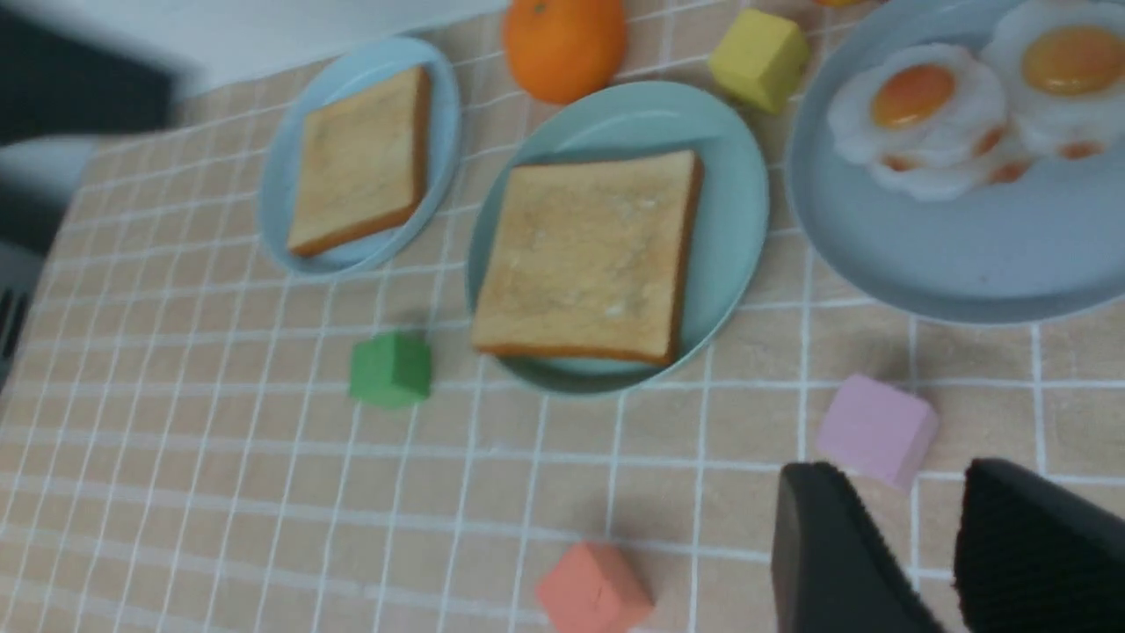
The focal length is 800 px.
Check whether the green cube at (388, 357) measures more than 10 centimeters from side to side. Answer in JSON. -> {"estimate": false}
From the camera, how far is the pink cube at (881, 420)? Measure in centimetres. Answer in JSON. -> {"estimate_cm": 32.4}
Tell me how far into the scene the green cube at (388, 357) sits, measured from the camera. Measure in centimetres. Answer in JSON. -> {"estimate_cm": 47.3}
